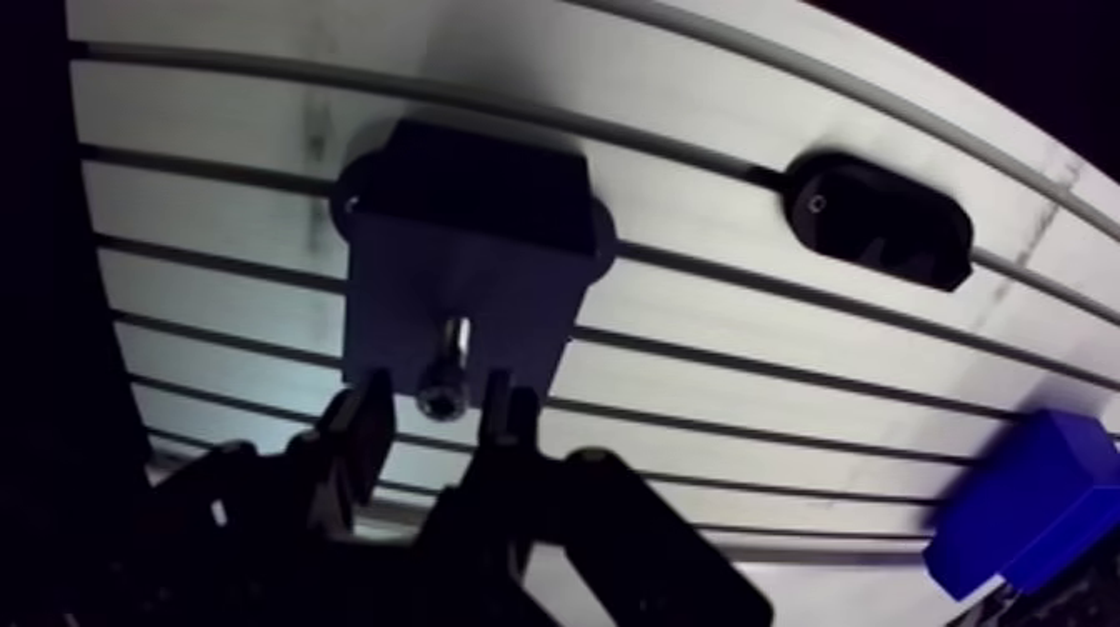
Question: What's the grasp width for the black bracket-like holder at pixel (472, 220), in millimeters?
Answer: 73 millimetres

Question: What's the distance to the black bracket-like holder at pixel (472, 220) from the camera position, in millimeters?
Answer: 188 millimetres

